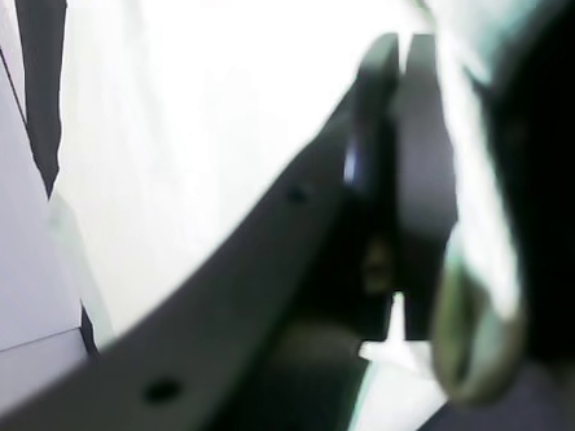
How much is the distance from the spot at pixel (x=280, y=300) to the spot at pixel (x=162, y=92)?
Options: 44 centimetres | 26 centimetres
26 centimetres
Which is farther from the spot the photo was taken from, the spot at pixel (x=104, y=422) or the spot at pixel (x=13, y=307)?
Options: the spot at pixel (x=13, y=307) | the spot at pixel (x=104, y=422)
the spot at pixel (x=13, y=307)
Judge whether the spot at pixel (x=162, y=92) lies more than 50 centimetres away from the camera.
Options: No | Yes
No
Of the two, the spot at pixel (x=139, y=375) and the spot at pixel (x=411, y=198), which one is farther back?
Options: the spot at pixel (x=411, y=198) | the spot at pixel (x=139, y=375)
the spot at pixel (x=411, y=198)
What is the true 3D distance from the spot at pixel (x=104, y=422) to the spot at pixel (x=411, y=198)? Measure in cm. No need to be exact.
5 centimetres.
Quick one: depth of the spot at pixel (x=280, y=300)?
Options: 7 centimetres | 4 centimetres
7 centimetres
